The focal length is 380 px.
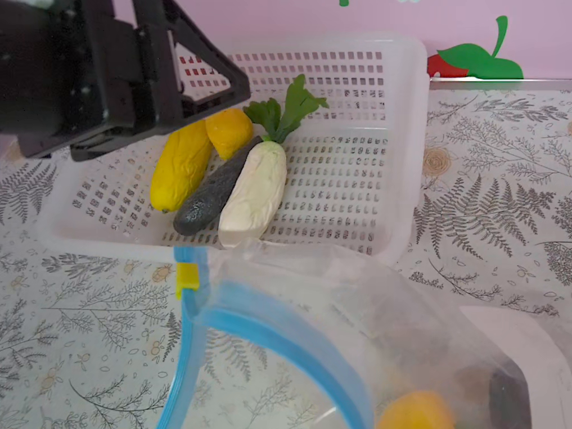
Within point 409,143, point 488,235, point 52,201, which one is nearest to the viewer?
point 409,143

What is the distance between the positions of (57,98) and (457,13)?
428 mm

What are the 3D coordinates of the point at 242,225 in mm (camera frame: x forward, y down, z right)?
(414, 12, -41)

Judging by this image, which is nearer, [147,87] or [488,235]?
[147,87]

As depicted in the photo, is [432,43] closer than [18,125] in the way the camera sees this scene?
No

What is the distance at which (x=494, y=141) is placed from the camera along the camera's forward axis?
0.417 meters

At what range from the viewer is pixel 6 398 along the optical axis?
453mm

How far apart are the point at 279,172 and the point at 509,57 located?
0.331m

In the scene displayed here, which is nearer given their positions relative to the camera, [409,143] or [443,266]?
[409,143]

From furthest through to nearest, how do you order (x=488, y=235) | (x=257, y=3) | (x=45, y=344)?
(x=257, y=3)
(x=45, y=344)
(x=488, y=235)

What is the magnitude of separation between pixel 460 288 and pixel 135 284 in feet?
1.197

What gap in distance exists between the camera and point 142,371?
1.372 ft

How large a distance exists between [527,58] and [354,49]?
236mm

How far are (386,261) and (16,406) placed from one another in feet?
1.354

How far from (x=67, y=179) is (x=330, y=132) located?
28.4 cm

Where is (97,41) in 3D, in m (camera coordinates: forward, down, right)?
(0.201, -0.072, -0.081)

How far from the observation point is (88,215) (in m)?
0.445

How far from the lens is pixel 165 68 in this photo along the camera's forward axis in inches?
8.40

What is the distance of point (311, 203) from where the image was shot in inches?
17.77

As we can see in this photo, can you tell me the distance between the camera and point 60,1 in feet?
0.699

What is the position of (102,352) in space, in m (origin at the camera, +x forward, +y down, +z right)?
(0.446, 0.140, -0.188)

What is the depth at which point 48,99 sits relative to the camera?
211 millimetres

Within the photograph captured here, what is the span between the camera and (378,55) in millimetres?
417
